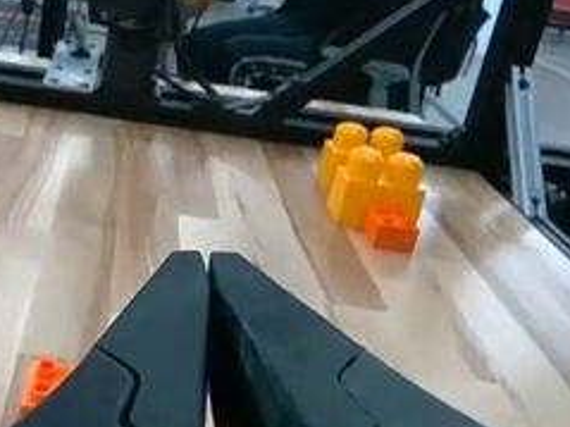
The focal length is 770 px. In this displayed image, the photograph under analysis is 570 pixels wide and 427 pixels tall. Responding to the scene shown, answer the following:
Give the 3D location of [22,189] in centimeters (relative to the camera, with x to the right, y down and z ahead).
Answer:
(-19.4, -1.7, 54.9)

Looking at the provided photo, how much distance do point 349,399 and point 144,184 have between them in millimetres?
555

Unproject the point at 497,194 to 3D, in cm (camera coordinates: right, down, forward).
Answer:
(19.2, -2.0, 76.6)

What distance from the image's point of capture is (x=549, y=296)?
1.933ft

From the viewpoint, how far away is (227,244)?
0.55 meters

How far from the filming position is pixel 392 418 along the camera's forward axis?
0.07m

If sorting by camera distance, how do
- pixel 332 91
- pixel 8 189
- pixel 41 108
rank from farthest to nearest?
pixel 332 91, pixel 41 108, pixel 8 189

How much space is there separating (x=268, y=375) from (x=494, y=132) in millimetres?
769

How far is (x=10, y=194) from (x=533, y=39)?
0.53 m

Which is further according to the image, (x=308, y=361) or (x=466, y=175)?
(x=466, y=175)

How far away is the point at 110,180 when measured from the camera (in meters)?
0.60

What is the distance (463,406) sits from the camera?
438mm

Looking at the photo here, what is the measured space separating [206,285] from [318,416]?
1.23 inches

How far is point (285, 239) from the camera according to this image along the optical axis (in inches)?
22.67

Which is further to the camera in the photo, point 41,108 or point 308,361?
point 41,108

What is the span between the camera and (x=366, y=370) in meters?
0.07

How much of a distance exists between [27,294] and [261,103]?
1.302 feet

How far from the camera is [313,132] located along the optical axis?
0.78 metres

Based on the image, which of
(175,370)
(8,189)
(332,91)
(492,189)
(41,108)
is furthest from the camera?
(332,91)

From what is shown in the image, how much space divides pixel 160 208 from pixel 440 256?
0.694 ft

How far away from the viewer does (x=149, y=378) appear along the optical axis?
0.226 feet

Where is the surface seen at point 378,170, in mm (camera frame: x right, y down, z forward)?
(67, -33, 607)

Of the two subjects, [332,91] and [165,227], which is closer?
[165,227]
